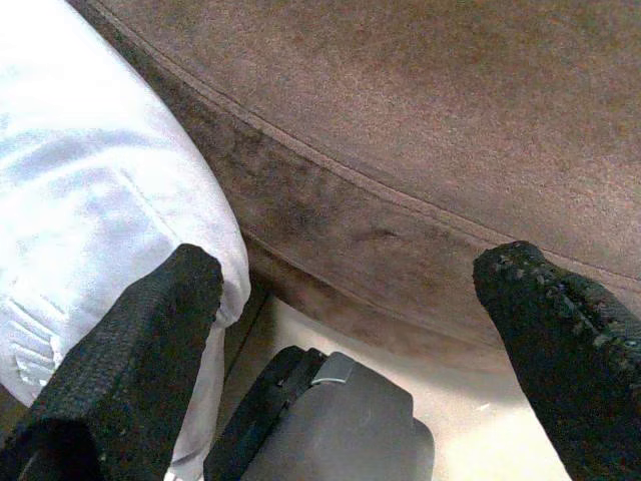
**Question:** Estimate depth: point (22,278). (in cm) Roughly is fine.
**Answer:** 14 centimetres

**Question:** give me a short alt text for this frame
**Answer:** White fabric next to brown suede-like upholstery, with a pale surface below.

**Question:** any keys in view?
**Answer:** No, there are no keys in view.

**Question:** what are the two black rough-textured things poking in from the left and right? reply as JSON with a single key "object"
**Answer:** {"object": "gripper fingers"}

